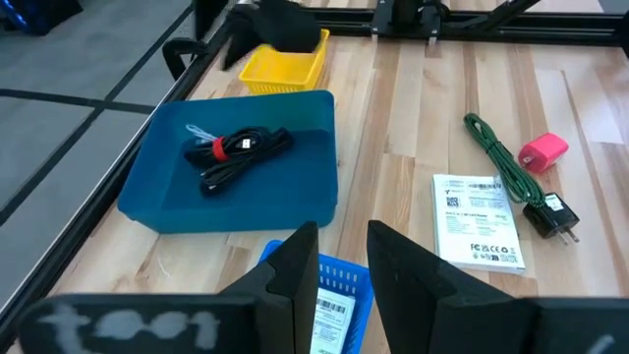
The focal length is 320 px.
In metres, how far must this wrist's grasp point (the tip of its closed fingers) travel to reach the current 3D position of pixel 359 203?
0.30

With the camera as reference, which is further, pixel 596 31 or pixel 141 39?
pixel 141 39

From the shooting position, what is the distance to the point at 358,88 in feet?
1.79

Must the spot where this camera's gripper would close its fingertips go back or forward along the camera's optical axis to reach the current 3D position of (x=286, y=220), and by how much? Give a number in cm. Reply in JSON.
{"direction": "forward", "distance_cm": 26.9}

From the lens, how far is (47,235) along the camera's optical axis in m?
1.47

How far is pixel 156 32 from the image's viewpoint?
101.84 inches

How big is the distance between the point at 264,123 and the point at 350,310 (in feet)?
0.98

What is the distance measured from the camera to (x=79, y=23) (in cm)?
282.8

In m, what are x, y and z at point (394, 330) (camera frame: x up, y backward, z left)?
(-0.039, -0.082, -0.020)

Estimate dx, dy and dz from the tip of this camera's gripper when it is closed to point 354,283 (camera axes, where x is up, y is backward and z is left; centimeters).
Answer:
(-8.2, -20.2, -2.7)

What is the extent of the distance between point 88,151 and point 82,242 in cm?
171.3

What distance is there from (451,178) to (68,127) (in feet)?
7.64

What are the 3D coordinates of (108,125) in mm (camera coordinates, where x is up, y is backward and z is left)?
(335, -1916, 1266)

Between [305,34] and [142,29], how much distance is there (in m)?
3.03

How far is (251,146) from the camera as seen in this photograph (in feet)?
1.44

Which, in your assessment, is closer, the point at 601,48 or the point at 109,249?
the point at 109,249

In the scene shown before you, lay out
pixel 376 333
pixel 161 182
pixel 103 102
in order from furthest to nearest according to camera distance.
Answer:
1. pixel 103 102
2. pixel 161 182
3. pixel 376 333

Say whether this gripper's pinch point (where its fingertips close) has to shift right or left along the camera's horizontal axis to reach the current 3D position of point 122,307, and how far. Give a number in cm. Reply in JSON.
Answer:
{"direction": "left", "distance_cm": 3.2}

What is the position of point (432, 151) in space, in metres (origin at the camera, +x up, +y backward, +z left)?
(0.040, -0.448, -0.164)

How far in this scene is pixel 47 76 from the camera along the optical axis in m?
2.33

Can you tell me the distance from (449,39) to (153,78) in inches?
84.54

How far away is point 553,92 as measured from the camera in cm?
49.4

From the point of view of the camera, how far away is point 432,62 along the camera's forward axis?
568mm

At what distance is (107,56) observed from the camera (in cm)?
242.6

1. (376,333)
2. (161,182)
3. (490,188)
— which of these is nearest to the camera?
(376,333)

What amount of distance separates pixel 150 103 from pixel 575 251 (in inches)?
86.91

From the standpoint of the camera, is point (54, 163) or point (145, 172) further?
point (54, 163)
